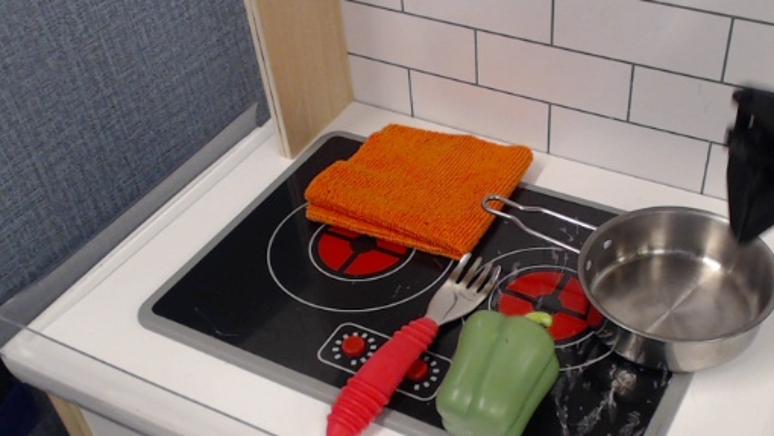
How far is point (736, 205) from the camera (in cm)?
41.2
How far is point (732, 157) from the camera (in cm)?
39.7
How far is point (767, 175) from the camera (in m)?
0.40
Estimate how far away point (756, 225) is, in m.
0.42
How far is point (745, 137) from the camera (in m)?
0.39
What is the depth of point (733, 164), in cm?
39.8
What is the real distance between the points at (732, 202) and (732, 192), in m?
0.006
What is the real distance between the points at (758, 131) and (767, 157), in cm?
1.2
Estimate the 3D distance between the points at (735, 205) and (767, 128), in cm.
4.5
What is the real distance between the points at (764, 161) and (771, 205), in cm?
3.5
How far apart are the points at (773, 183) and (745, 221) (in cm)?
2.0
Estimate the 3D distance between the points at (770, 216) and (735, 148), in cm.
4.9
